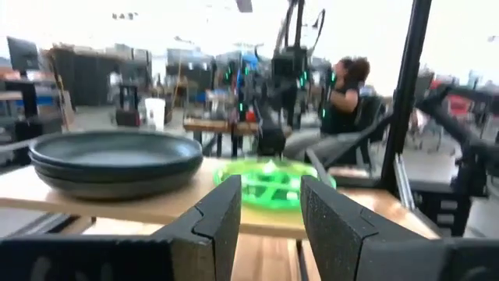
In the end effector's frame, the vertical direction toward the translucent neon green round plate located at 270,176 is down.
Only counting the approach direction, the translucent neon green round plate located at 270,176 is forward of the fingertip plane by 9 in.
